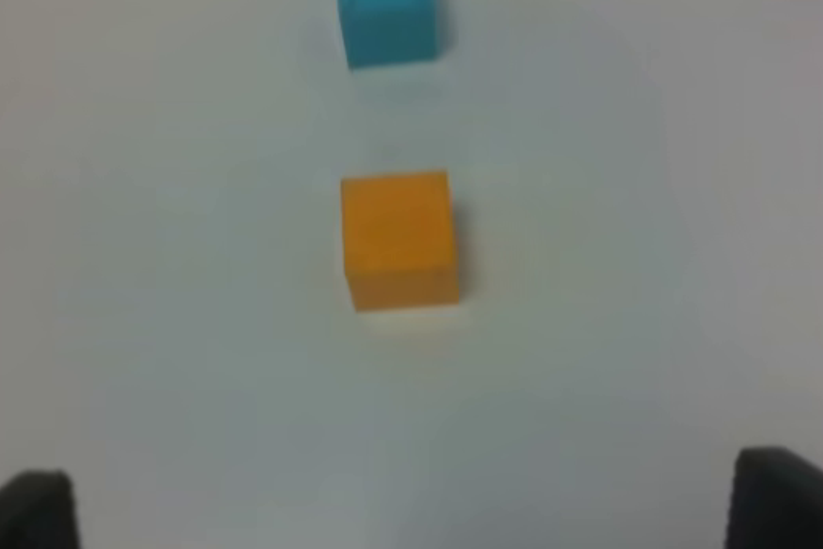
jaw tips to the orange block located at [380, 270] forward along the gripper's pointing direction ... 17.0 centimeters
